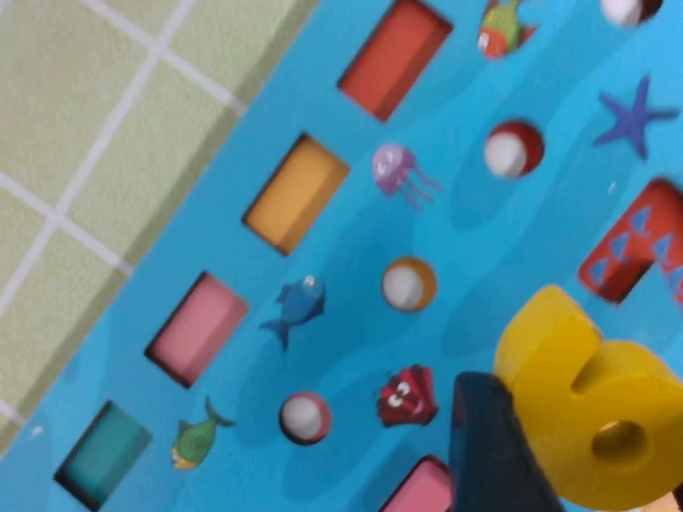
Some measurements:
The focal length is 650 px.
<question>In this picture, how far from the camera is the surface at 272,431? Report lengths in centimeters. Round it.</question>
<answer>It's about 15 centimeters away.</answer>
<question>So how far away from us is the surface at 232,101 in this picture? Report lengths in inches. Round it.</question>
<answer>Close to 6 inches.</answer>
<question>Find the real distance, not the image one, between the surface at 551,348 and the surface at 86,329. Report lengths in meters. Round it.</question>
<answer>0.11 meters or so.</answer>
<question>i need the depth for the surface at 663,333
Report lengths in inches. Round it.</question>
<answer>Roughly 5 inches.</answer>
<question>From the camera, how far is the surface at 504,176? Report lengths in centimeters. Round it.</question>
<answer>Looks like 14 centimeters.</answer>
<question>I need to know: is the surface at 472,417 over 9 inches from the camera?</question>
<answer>no</answer>
